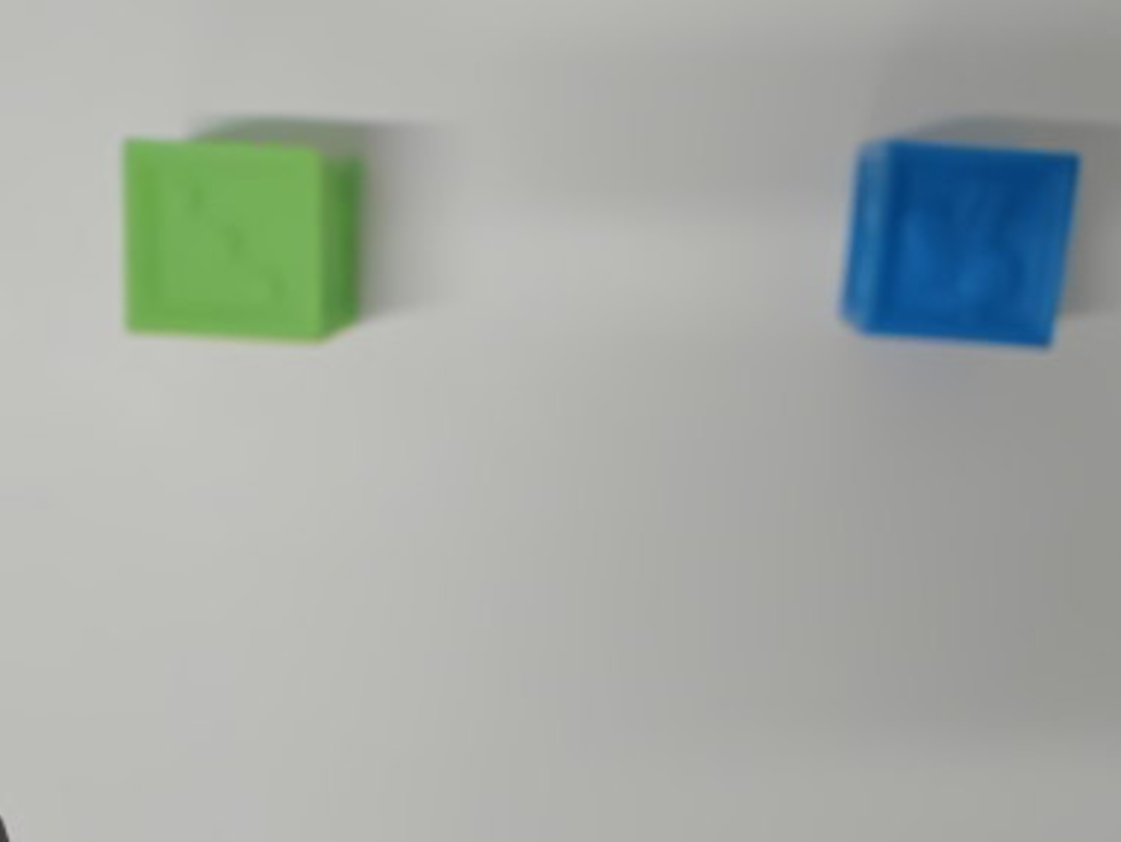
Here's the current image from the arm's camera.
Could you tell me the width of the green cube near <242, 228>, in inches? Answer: Probably around 2.7 inches.
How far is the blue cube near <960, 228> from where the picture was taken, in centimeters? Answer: Somewhere near 42.2 centimeters.
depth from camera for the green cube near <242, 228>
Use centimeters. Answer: 41.9 centimeters from the camera.
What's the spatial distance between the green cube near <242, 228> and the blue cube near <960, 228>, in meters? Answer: Estimated: 0.202 meters.
